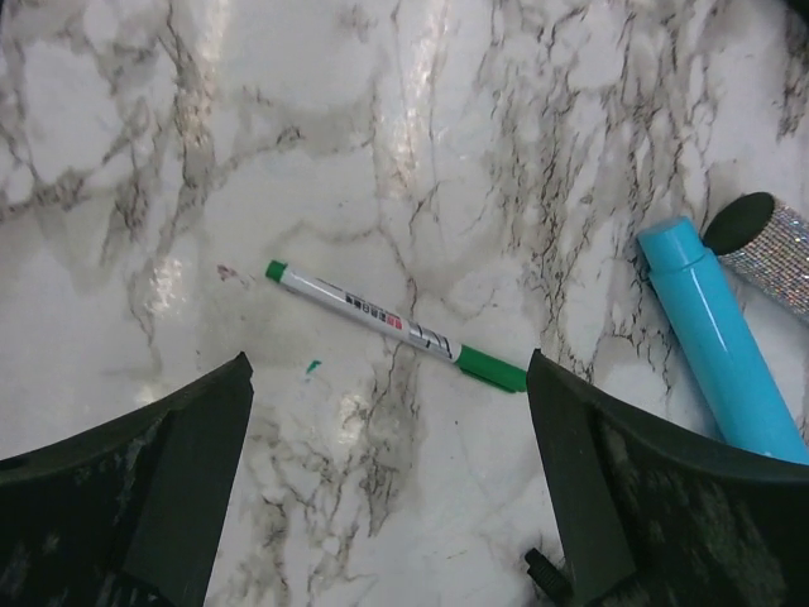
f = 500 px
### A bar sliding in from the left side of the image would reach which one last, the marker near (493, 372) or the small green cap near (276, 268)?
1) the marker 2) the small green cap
1)

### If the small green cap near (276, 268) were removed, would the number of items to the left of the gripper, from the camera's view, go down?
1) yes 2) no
1)

